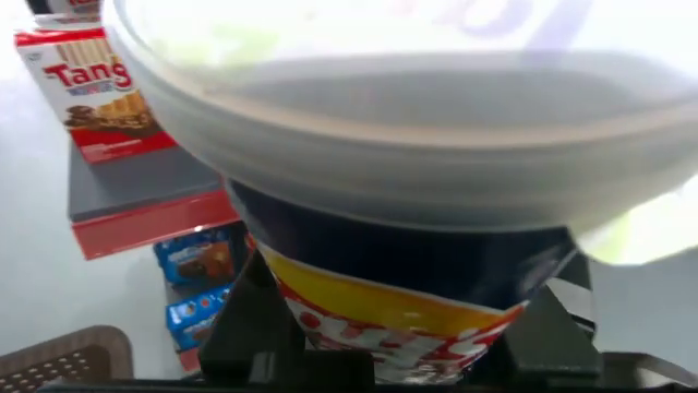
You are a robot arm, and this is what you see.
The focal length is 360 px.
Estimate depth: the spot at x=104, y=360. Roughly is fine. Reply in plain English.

The depth at the spot at x=104, y=360 is 32 centimeters.

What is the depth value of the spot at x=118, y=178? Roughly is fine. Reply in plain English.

The photo places the spot at x=118, y=178 at a depth of 36 centimeters.

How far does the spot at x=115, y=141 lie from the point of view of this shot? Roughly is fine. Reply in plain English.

Seen from the camera, the spot at x=115, y=141 lies at a depth of 37 centimeters.

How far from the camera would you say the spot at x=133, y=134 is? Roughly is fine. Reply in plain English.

Relative to the camera, the spot at x=133, y=134 sits at a depth of 37 centimeters.

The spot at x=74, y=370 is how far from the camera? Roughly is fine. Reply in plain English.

The z-distance from the camera to the spot at x=74, y=370 is 32 centimeters.

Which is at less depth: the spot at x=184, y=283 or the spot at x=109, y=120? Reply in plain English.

Of the two, the spot at x=184, y=283 and the spot at x=109, y=120, the one nearest the camera is the spot at x=109, y=120.

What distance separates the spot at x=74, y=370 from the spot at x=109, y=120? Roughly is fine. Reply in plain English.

Between the spot at x=74, y=370 and the spot at x=109, y=120, the distance is 24 centimeters.

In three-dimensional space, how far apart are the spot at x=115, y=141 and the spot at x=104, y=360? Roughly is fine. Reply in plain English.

The real-world distance between the spot at x=115, y=141 and the spot at x=104, y=360 is approximately 21 centimeters.

